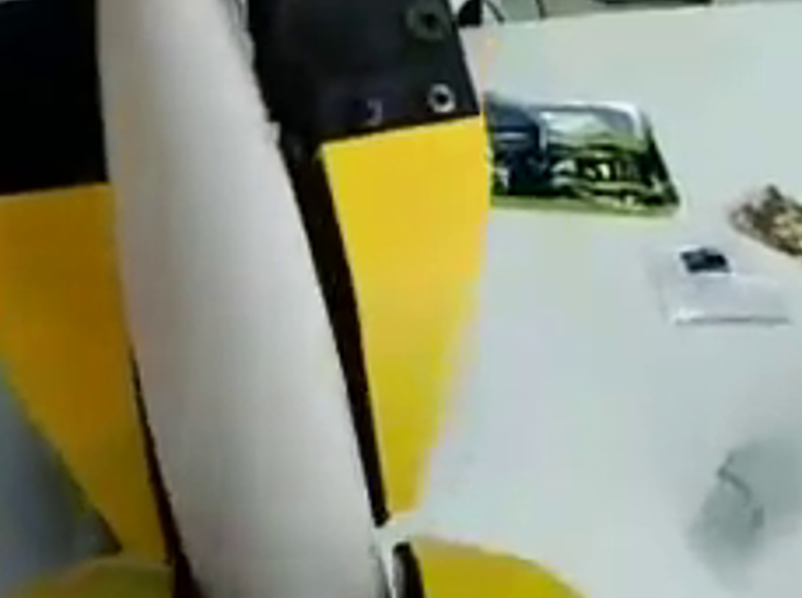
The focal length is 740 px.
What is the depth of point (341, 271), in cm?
8.5
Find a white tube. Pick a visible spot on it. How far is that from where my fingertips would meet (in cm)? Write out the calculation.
Where the fingertips would meet: pixel (365, 523), depth ≈ 12.8 cm
White tube: pixel (246, 389), depth ≈ 7.5 cm
Forward = object depth - fingertip depth = 7.5 - 12.8 = -5.3 cm
Right of the fingertips ≈ -1.7 cm
Down from the fingertips ≈ -3.8 cm
Total distance = √(forward² + right² + down²) = √((-5.3)² + (-1.7)² + (-3.8)²) = 6.7 cm
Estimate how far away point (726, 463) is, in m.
0.194
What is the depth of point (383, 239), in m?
0.084
